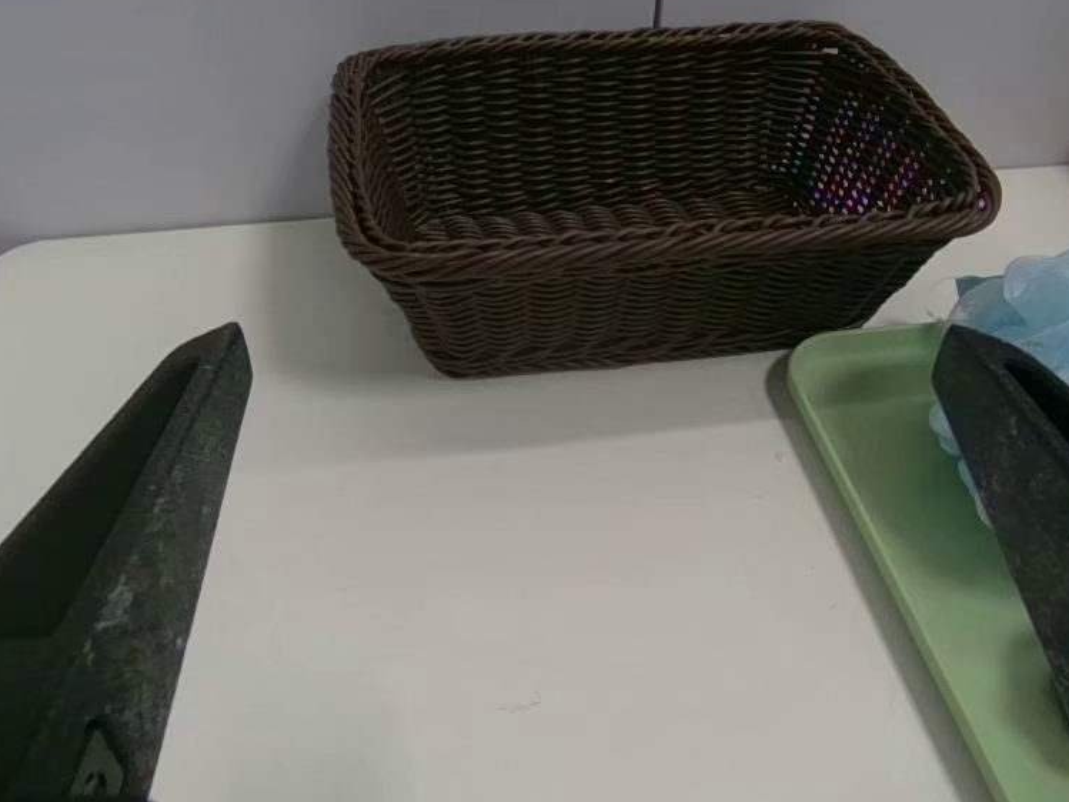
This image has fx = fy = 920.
Tell me the actual length of the brown basket. Round it.
Answer:
0.29m
Estimate how far from the lens the brown basket is. Round it.
Answer:
0.57m
